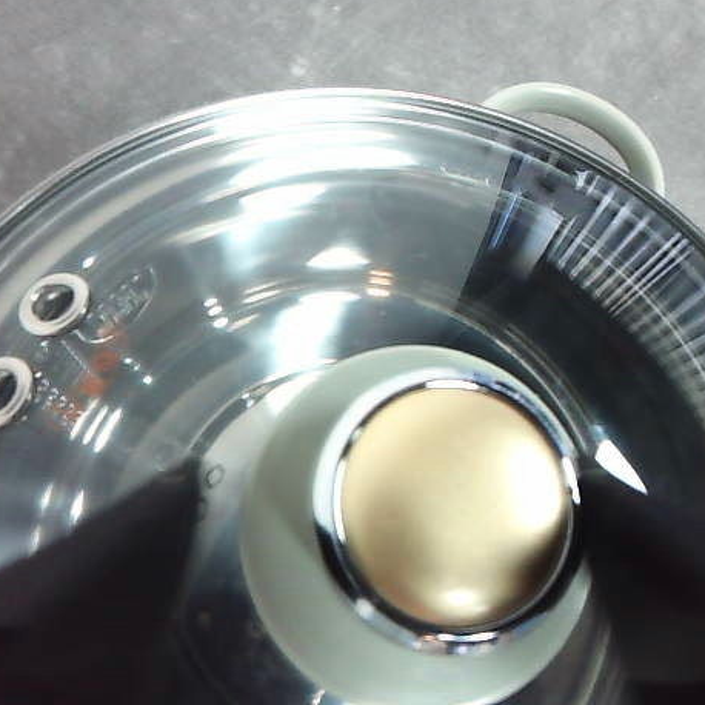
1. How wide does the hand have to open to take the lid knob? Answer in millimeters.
38 millimeters
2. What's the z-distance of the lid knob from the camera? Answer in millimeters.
114 millimeters
